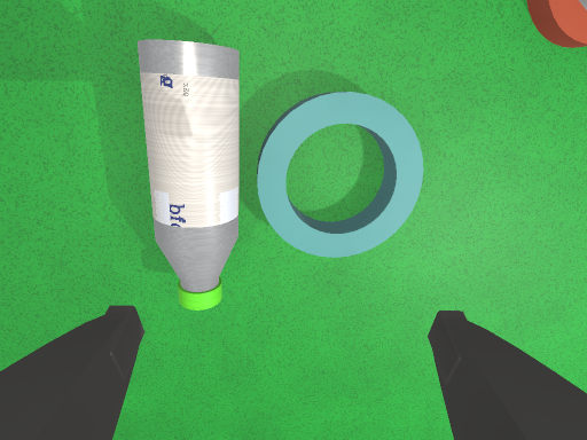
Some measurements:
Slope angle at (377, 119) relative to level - 0°
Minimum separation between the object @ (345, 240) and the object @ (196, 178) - 1.2 cm
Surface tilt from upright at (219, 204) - 51°
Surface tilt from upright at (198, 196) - 78°
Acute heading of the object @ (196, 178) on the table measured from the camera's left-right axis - 87°
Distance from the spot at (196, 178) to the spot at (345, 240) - 11.3 cm
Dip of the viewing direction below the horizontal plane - 68°
